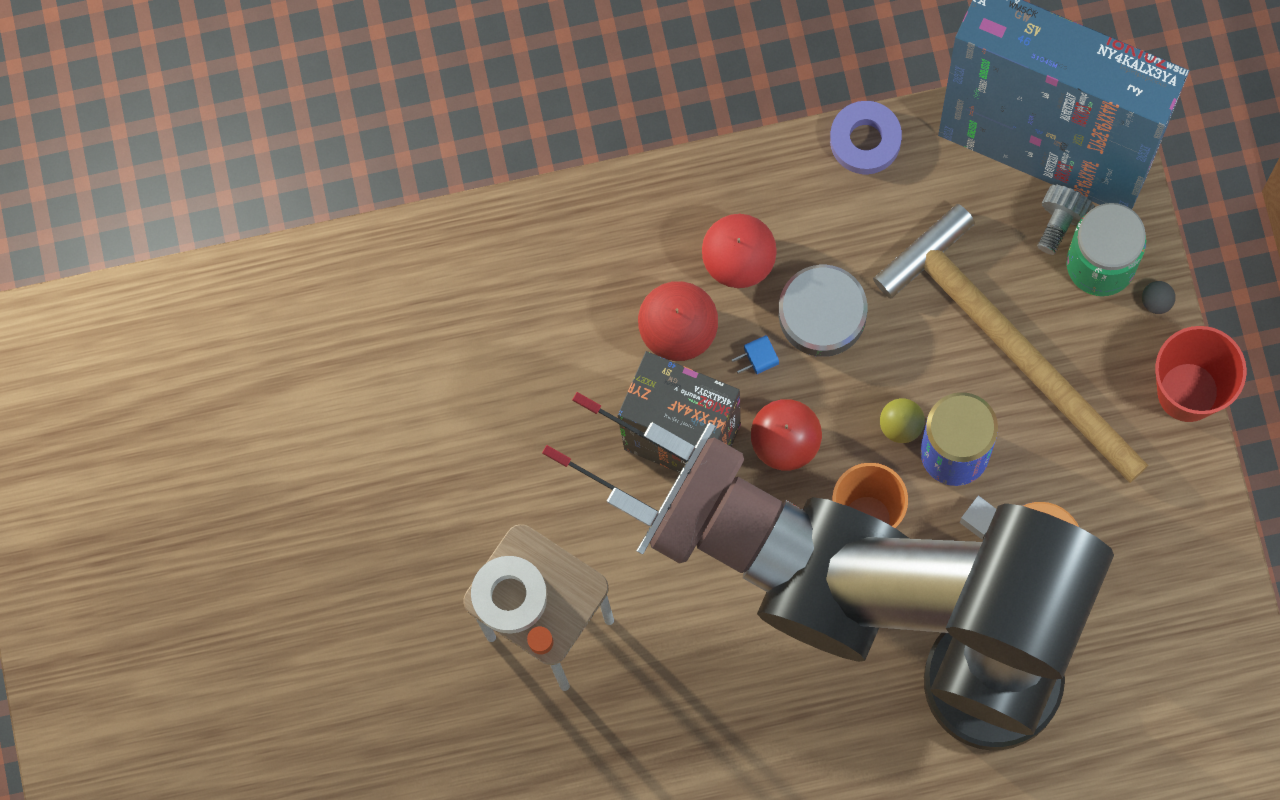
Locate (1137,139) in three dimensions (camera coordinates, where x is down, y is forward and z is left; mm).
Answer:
(-235, 2994, -449)

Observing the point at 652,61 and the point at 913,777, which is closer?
the point at 913,777

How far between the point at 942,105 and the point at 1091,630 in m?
0.536

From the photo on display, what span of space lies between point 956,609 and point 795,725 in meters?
0.539

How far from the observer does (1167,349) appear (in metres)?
3.111

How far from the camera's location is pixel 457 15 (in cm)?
406.2

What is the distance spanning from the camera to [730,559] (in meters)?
2.791

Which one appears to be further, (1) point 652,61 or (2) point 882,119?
(1) point 652,61

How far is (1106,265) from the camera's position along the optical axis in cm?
310.1

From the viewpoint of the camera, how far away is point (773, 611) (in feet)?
9.105

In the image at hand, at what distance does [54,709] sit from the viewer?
3.153 metres

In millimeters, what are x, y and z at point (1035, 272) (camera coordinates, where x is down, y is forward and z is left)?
(-124, 3211, -383)

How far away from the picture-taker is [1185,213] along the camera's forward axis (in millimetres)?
3974

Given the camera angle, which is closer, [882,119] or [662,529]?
[662,529]

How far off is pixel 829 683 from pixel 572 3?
1224 millimetres

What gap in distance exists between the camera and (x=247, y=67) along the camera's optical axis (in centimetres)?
405.7

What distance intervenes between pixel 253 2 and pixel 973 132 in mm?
1216
